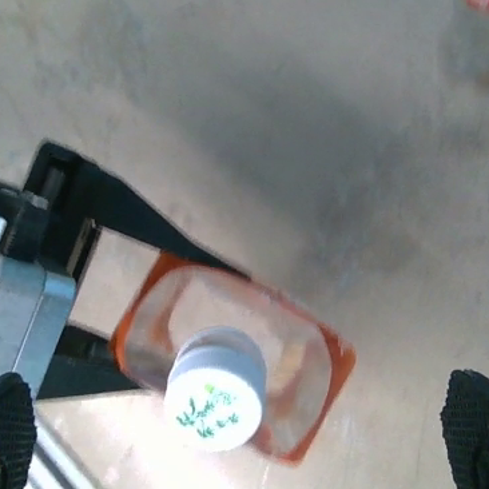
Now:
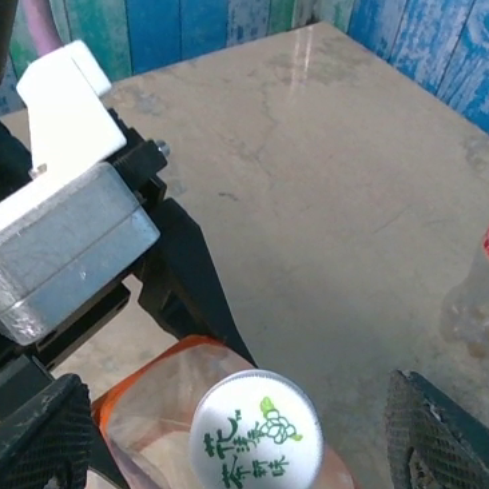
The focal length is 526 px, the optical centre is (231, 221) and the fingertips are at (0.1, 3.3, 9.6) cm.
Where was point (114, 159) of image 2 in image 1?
[3, 246]
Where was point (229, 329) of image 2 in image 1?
[188, 248]
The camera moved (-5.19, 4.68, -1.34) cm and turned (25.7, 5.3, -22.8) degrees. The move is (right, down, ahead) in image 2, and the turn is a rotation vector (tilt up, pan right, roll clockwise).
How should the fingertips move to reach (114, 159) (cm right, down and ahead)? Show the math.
In image 1: (3, 246)
Lens distortion: small
Without the rotation = (3, 246) rotated by (-25.7, -5.3, 22.8) degrees = (-122, 384)
Parallax in x = -122 - 114 = -236 px
Pixels from centre = -122 - 231 = -353 px
Depth = (focal length * move right - pixels from centre * move ahead) / parallax = (526 * (-5.19) - (-353) * (-1.34)) / (-236) = (-2729.94 - 473.02) / (-236) = -3202.96 / (-236) = 13.6 cm
Right of the camera = (x - centre x) * depth / focal length = (114 - 231) * 13.6 / 526 = -3.0 cm
Down from the camera = (y - centre y) * depth / focal length = (159 - 221) * 13.6 / 526 = -1.6 cm
Offset = (right, down, depth) - fingertips = (-3.0, -1.6, 13.6) - (0.1, 3.3, 9.6) = (-3.1, -4.9, 4.0) cm
Is that point where the fingertips would close? no
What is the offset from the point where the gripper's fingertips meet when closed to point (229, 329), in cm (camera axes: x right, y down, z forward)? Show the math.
In image 1: (188, 248)
Lens distortion: small
Without the rotation = (188, 248) rotated by (-25.7, -5.3, 22.8) degrees = (71, 470)
Parallax in x = 71 - 229 = -158 px
Pixels from centre = 71 - 231 = -160 px
Depth = (focal length * move right - pixels from centre * move ahead) / parallax = (526 * (-5.19) - (-160) * (-1.34)) / (-158) = (-2729.94 - 214.4) / (-158) = -2944.34 / (-158) = 18.6 cm
Right of the camera = (x - centre x) * depth / focal length = (229 - 231) * 18.6 / 526 = -0.1 cm
Down from the camera = (y - centre y) * depth / focal length = (329 - 221) * 18.6 / 526 = 3.8 cm
Offset = (right, down, depth) - fingertips = (-0.1, 3.8, 18.6) - (0.1, 3.3, 9.6) = (-0.2, 0.5, 9.0) cm
Is that point where the fingertips would close? no
